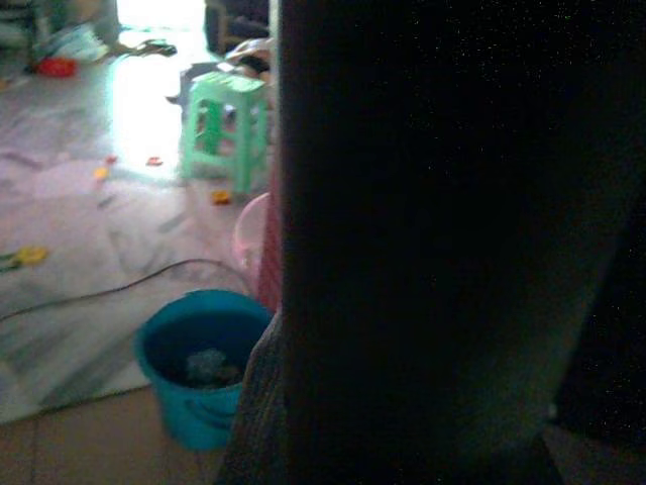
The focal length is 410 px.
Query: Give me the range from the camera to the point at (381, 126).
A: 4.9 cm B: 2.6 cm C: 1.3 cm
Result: A
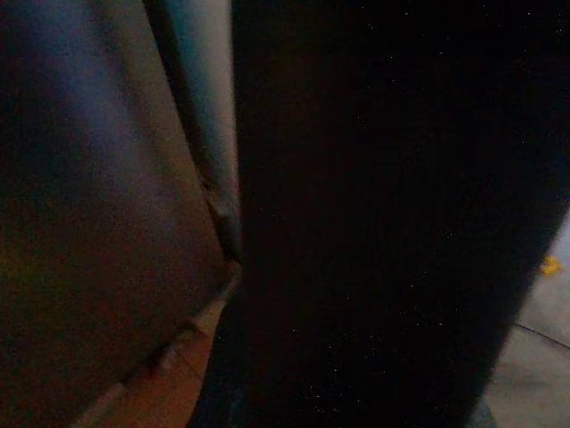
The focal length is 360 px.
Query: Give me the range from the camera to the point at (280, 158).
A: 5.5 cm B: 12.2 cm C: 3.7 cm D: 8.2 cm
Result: A
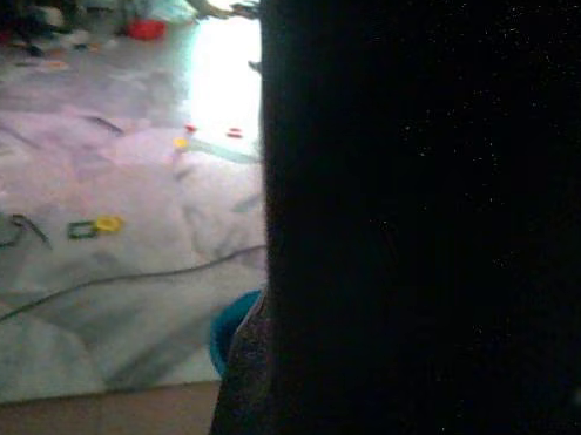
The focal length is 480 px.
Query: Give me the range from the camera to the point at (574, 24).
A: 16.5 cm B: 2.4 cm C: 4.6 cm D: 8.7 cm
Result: C
